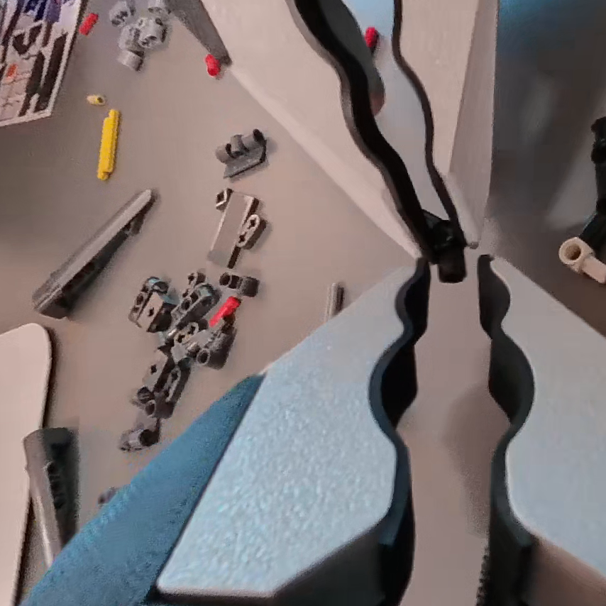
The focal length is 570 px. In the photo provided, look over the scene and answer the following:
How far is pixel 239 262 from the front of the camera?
260mm

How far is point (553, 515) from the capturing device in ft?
0.211

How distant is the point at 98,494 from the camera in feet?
0.909

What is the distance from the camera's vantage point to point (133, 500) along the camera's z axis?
8.1 cm

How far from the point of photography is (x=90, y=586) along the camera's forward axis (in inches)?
2.79

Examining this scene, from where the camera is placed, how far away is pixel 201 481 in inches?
3.19

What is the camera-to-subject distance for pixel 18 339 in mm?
371

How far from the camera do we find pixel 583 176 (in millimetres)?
156

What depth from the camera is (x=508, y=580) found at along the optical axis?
69 millimetres
